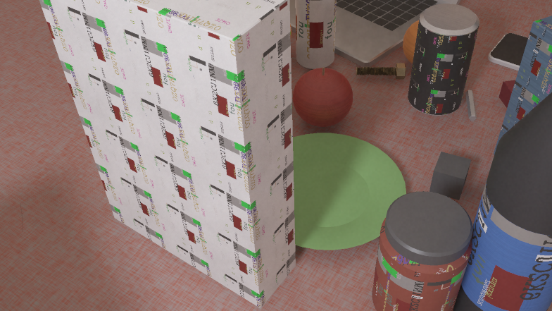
Distance (the cube at (450,175), the bolt at (384,70)) (inches): 8.6
farther object (the bolt at (384,70) | the box at (186,114)): bolt
the spot at pixel (241,291) distance to camera (inches): 21.5
3D distance between the spot at pixel (241,291) and the box at (186,114) (inches): 7.9
farthest of the spot at pixel (499,197) and the cube at (450,175): cube at (450,175)
proximity winner the spot at pixel (330,230) vs the spot at pixel (477,46): spot at pixel (330,230)
